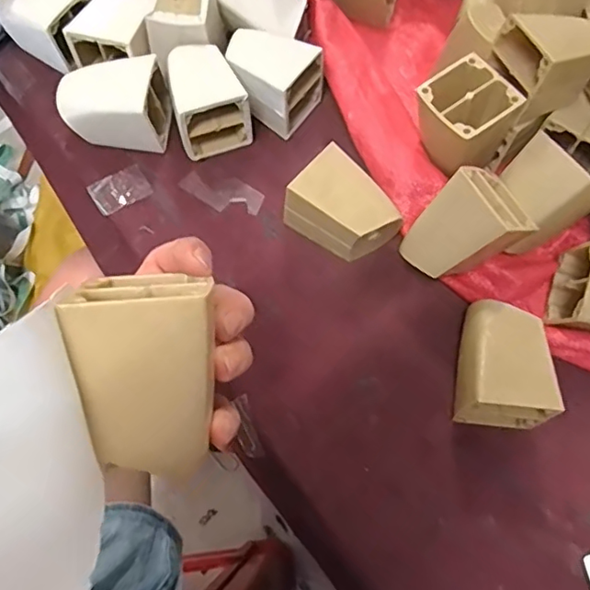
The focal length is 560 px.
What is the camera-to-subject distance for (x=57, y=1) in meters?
0.47

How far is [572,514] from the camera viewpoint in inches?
14.74

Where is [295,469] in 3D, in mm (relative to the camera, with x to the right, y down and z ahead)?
(0, 122, 392)

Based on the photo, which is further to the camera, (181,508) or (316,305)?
(181,508)

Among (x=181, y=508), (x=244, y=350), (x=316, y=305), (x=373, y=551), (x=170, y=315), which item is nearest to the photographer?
(x=170, y=315)

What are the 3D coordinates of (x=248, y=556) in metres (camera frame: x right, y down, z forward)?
(-0.069, 0.387, 0.827)

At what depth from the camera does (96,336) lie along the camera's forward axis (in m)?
0.20

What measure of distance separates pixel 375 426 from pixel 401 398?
28 millimetres

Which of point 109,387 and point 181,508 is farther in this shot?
point 181,508

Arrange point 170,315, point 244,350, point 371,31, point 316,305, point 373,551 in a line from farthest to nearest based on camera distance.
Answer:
point 371,31, point 316,305, point 373,551, point 244,350, point 170,315

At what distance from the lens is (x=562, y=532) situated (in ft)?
1.21

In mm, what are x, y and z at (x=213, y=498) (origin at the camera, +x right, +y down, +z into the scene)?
(-149, 372, 1020)

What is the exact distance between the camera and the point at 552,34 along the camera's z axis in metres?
0.39

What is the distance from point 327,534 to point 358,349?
0.13m

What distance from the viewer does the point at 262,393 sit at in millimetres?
408

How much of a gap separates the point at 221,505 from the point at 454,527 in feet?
2.38

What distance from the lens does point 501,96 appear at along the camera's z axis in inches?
15.61

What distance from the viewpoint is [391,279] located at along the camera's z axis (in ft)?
1.42

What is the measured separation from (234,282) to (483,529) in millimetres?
250

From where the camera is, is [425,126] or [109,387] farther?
[425,126]

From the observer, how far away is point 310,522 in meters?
0.38

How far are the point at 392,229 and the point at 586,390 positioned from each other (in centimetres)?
18.2

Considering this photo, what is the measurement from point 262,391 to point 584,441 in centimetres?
22.9
